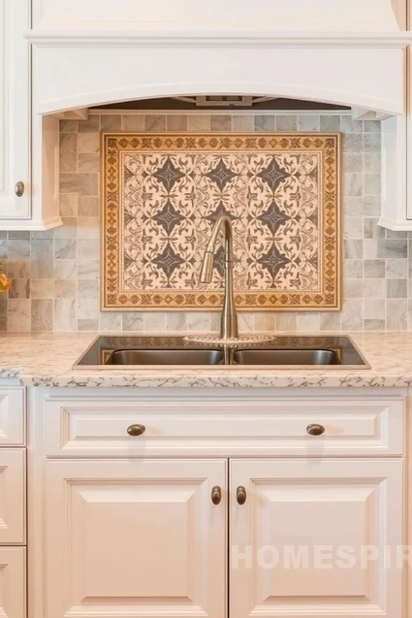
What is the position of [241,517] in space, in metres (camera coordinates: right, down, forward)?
(0.10, 0.60, 2.54)

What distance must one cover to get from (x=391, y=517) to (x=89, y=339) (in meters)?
1.17

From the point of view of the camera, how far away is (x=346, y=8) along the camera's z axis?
2.63 metres

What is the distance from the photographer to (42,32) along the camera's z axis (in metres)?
2.56

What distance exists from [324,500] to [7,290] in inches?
53.2

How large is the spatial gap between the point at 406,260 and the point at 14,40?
154 centimetres

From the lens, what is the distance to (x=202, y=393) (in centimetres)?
250

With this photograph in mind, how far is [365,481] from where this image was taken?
253 cm

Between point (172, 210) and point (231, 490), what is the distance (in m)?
1.07

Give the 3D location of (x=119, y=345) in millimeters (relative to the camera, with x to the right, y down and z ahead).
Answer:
(-290, 123, 2958)

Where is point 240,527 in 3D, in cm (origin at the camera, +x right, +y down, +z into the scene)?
(10, 63, 254)

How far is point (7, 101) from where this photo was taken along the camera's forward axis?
2.77 metres

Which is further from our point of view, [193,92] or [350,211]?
[350,211]

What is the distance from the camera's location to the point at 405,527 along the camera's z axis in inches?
100

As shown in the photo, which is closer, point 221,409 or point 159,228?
point 221,409

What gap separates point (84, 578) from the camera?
257 cm

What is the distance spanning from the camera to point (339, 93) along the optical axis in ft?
8.52

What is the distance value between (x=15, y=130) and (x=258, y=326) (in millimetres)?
1080

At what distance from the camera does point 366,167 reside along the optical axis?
10.1ft

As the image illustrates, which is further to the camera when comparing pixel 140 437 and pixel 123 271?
pixel 123 271

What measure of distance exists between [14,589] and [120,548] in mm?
341
